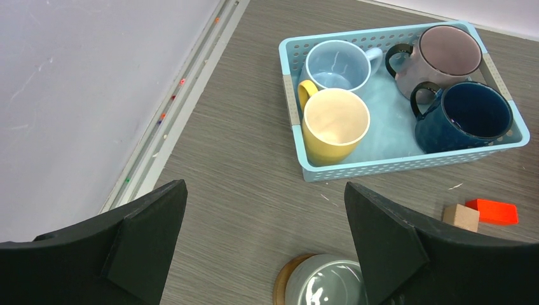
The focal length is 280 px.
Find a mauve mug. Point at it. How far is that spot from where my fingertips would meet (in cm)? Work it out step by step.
Where the fingertips would meet: pixel (263, 187), depth ≈ 14.9 cm
Mauve mug: pixel (446, 54), depth ≈ 39.1 cm
Ahead = object depth − fingertip depth = 39.1 − 14.9 = 24.2 cm
Right of the fingertips ≈ 25.8 cm
Down from the fingertips ≈ -16.1 cm
Straight-line distance = √(ahead² + right² + down²) = √(24.2² + 25.8² + (-16.1)²) = 38.9 cm
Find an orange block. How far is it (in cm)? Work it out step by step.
Pixel: (496, 212)
Edge pixels: (490, 223), (493, 201)
Apparent size = √((493 − 490)² + (223 − 201)²) = 22 px
Real size ≈ 3.0 cm
Distance = focal length × real size / apparent size = 280 × 3.0 / 22 = 38.2 cm
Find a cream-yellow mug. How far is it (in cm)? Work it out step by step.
Pixel: (335, 123)
Edge pixels: (302, 124), (369, 116)
Apparent size = √((369 − 302)² + (124 − 116)²) = 67 px
Real size ≈ 8.4 cm
Distance = focal length × real size / apparent size = 280 × 8.4 / 67 = 35.1 cm
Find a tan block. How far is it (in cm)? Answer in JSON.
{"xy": [461, 216], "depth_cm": 35.9}
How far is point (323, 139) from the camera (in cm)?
34.8
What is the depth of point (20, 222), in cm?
32.2
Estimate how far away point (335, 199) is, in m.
0.400
